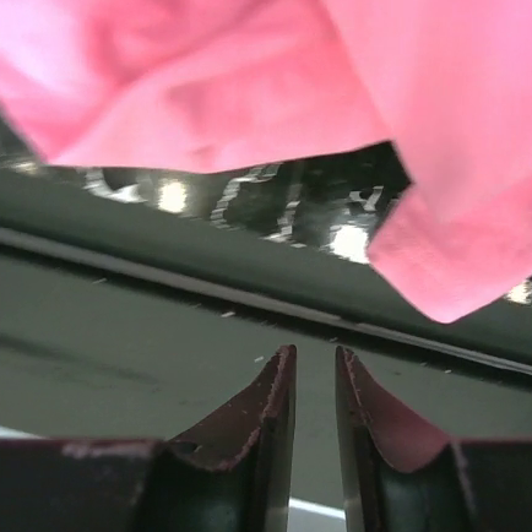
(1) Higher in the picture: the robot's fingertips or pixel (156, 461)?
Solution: The robot's fingertips
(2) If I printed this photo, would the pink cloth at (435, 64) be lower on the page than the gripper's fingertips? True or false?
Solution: False
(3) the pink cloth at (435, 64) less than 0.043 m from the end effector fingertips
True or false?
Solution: False
